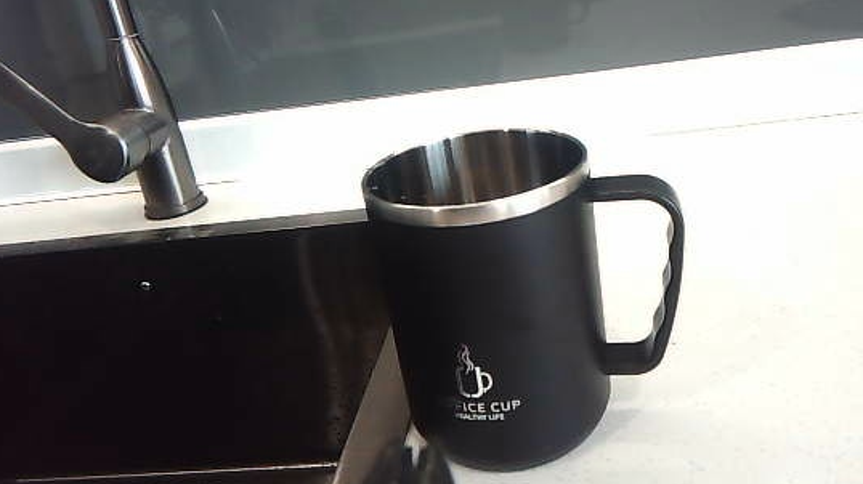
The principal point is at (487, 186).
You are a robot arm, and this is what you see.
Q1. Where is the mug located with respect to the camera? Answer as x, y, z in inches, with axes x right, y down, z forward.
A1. (0.2, 1.5, 9.6)

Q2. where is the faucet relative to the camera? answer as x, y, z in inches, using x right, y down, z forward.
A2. (-10.3, -3.0, 22.1)

